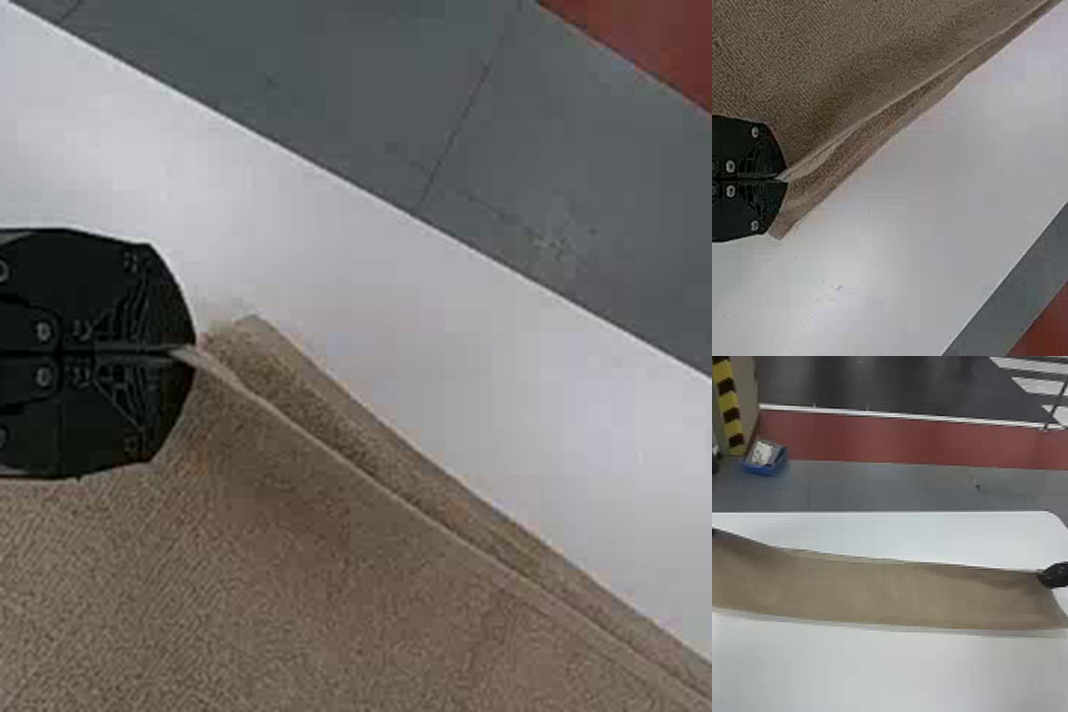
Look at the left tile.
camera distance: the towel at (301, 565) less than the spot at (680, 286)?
yes
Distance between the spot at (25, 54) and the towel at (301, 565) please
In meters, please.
About 0.285 meters, straight-line.
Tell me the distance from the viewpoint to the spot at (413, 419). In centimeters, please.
It's about 31.5 centimeters away.
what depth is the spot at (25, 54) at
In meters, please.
0.334 meters or so.
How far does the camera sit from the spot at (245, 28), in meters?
Estimated at 1.439 meters.
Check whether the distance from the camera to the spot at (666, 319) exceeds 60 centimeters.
yes
